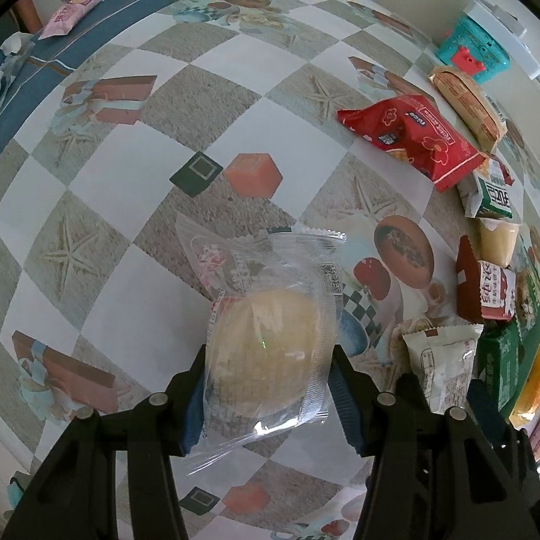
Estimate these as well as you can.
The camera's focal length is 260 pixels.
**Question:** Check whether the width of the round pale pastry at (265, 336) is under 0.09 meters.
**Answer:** yep

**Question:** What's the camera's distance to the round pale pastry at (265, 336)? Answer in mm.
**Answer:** Close to 99 millimeters.

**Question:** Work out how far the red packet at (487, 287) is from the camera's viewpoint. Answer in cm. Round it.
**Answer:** Somewhere near 13 centimeters.

